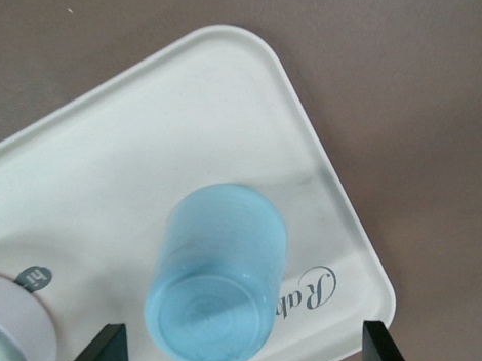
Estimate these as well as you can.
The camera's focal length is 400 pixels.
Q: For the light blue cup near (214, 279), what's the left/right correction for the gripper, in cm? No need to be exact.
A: About 1 cm left.
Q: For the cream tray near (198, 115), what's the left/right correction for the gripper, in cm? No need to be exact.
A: About 3 cm left.
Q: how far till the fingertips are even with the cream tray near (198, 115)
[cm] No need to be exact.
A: Something like 7 cm.
